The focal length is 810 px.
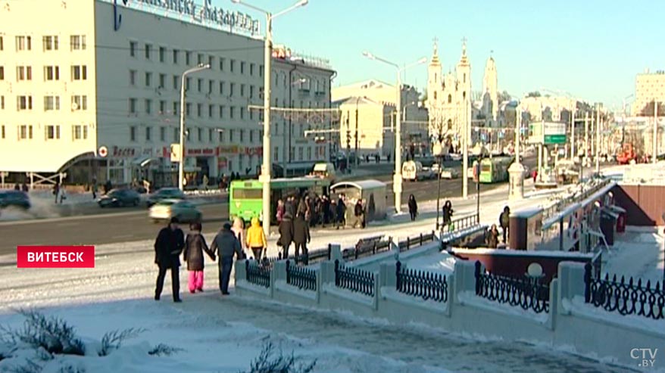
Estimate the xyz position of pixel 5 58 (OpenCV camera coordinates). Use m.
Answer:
(-24.58, -9.63, 60.81)

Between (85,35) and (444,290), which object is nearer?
(444,290)

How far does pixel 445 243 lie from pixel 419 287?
13.8 meters

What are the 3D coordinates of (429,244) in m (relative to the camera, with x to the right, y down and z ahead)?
(3.20, 1.91, 26.78)

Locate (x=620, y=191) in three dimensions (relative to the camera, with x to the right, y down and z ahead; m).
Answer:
(20.44, 0.32, 57.34)

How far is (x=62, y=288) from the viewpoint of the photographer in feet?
58.5

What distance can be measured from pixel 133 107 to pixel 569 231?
39.2m

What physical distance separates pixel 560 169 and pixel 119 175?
41.4 meters

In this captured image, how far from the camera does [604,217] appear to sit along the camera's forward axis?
47.5 m

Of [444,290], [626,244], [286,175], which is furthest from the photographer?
[286,175]

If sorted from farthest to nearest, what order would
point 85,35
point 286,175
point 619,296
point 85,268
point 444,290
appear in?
point 286,175 → point 85,35 → point 85,268 → point 444,290 → point 619,296

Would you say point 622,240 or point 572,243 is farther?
point 622,240

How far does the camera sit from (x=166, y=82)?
6762 cm

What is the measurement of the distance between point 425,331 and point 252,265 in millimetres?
5563

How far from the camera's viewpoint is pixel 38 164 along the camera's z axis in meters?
60.2

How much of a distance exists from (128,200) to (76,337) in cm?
4234

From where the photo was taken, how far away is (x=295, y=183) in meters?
36.9

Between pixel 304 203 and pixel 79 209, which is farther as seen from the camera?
pixel 79 209

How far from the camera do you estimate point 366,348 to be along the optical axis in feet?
37.4

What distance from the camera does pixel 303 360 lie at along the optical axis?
9.26 meters

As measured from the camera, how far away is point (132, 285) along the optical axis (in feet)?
59.7

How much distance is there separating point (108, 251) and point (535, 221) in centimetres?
1465

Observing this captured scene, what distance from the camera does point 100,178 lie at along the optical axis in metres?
61.2
